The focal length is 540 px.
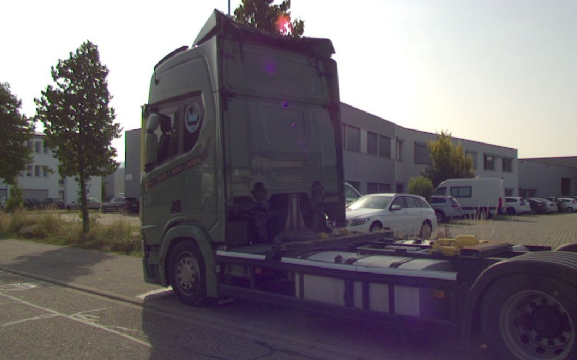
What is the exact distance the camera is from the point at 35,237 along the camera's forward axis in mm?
18098

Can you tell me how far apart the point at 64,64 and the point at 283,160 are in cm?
1181

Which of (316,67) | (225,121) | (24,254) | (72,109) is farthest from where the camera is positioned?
(72,109)

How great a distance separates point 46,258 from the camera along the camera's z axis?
13.4 meters

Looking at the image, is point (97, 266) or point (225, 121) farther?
point (97, 266)

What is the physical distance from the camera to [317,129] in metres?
8.23

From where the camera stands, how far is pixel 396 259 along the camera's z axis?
18.6ft

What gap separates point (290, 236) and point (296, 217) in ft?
2.38

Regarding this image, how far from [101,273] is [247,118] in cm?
532

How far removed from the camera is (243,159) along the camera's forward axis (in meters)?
7.16

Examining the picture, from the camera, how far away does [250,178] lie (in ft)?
23.7

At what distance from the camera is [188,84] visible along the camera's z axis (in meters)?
7.39

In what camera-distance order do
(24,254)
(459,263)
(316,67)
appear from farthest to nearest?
1. (24,254)
2. (316,67)
3. (459,263)

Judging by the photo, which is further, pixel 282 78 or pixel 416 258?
pixel 282 78

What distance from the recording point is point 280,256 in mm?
6310

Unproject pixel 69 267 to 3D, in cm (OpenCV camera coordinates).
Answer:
(-458, 180, 1164)

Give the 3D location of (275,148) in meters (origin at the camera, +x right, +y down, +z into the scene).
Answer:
(-0.18, -0.43, 7.54)

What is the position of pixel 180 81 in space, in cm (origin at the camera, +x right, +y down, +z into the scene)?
(-148, -132, 759)

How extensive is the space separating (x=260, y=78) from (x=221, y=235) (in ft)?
7.25

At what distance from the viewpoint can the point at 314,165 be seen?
26.8ft

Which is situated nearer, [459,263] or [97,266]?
[459,263]

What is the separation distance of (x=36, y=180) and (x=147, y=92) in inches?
2846

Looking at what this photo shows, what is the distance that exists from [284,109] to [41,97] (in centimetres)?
1140
